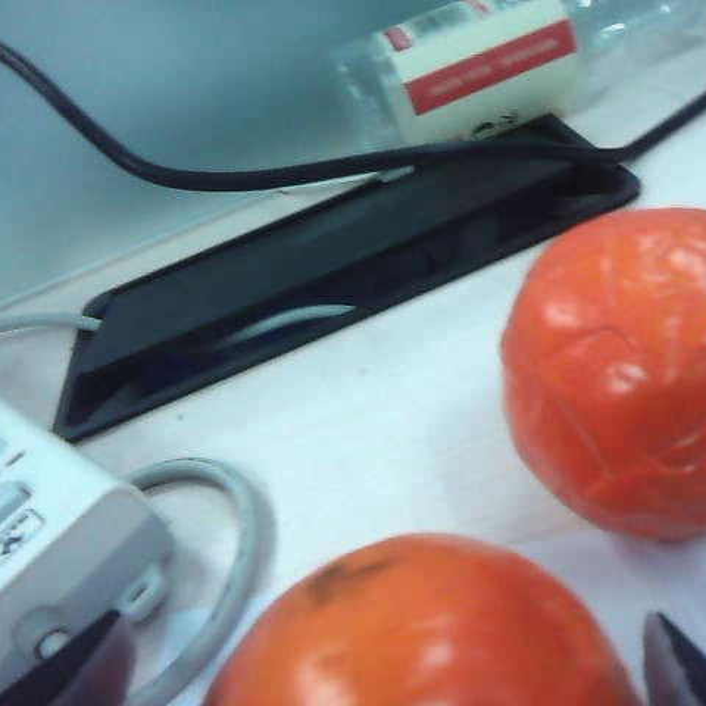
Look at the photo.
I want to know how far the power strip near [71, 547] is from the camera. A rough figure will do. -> 17 cm
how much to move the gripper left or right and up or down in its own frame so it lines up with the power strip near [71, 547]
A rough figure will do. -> left 9 cm, down 5 cm
